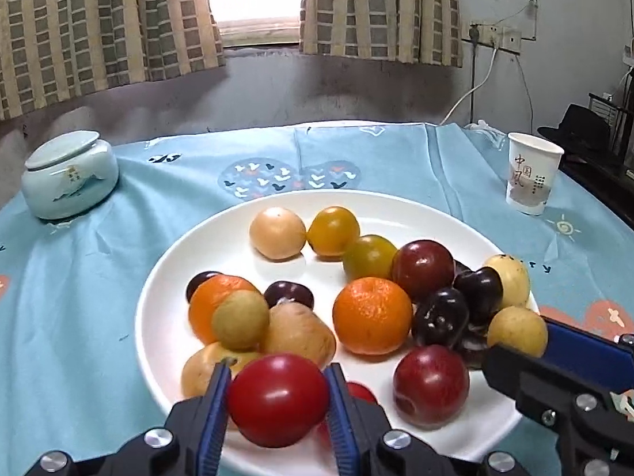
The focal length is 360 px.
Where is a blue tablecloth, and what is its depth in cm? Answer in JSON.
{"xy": [33, 353], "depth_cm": 21.4}
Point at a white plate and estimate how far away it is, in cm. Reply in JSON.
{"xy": [159, 319], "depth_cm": 21.0}
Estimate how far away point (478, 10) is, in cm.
72.5
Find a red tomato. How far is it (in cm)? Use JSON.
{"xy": [278, 399], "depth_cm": 9.9}
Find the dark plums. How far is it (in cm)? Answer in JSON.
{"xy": [440, 317], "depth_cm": 16.9}
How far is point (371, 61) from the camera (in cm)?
86.9
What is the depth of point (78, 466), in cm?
6.9
